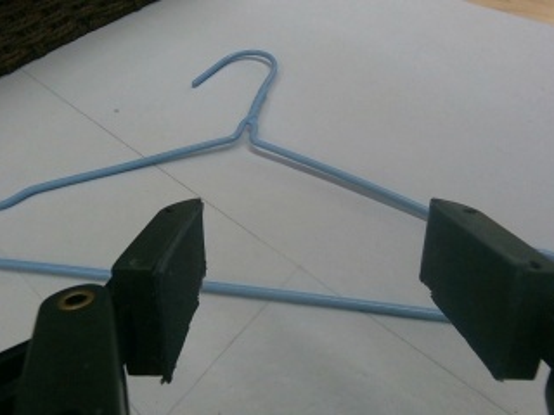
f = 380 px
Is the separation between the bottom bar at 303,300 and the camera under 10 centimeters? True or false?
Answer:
false
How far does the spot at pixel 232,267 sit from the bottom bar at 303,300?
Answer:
My estimate is 3.9 centimeters.
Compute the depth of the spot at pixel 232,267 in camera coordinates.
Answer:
Maybe 18.8 centimeters.
